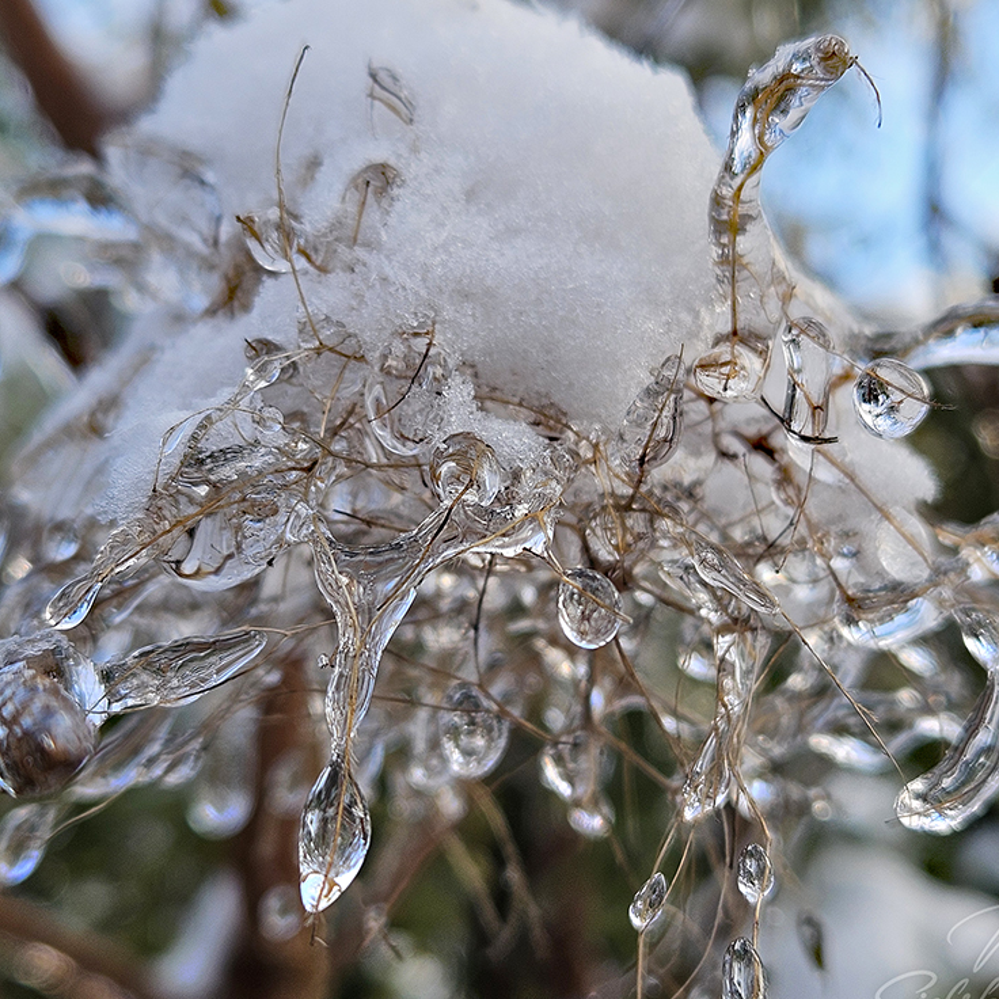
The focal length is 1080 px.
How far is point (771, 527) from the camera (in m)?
0.092
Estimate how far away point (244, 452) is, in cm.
7.6
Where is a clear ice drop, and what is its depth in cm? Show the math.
Position in the image: (331, 836)
Edges: (319, 911), (344, 759)
Size in pixels = sqrt((344 - 319)^2 + (911 - 759)^2) = 154 px
True size ≈ 1.0 cm
Distance from the camera = focal length * true size / size in pixels = 1080 * 1.0 / 154 = 7.0 cm
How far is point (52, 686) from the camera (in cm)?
6.6
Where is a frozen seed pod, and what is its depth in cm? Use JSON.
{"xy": [38, 718], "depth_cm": 6.4}
